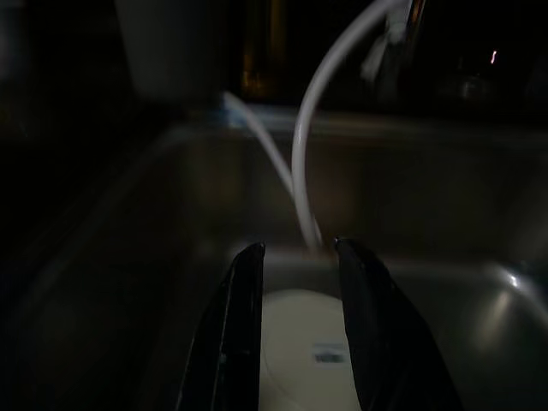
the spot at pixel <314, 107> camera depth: 10.5 inches
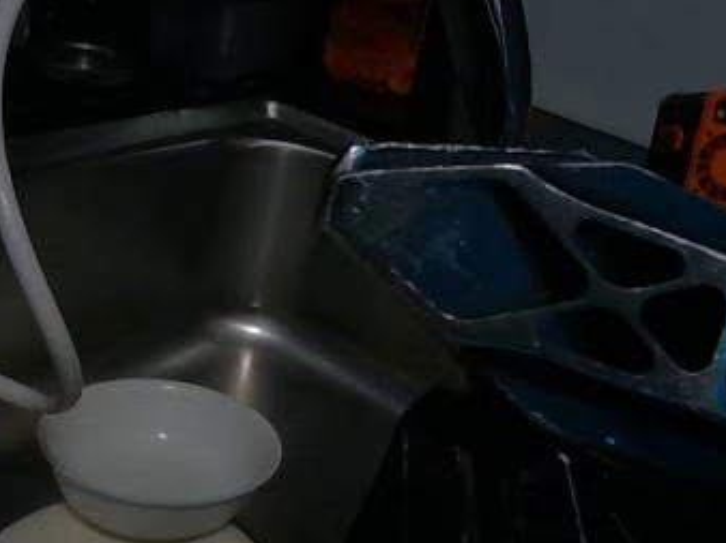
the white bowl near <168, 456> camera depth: 21.1 inches
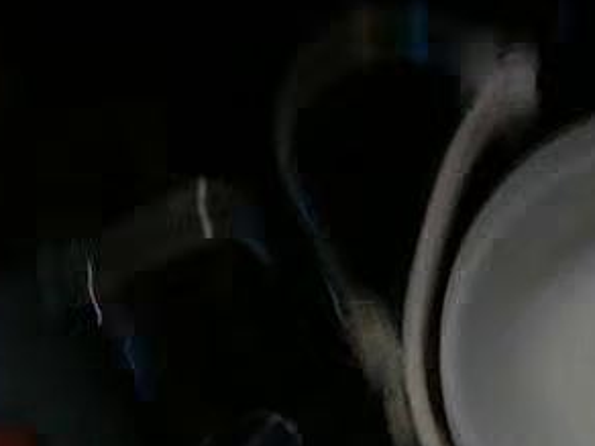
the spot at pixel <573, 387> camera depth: 13.1 inches
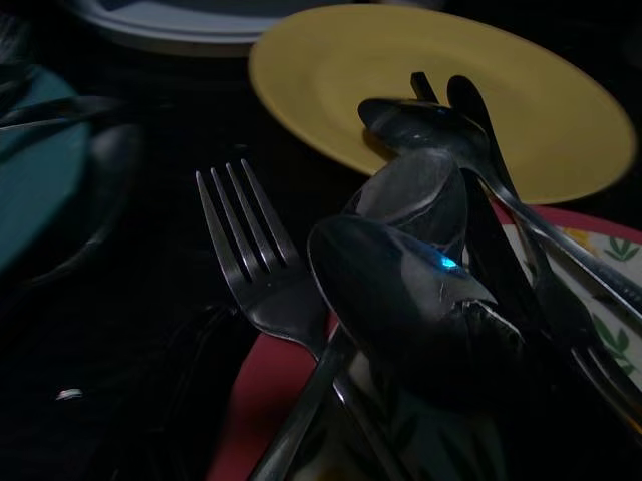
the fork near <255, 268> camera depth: 5.3 inches
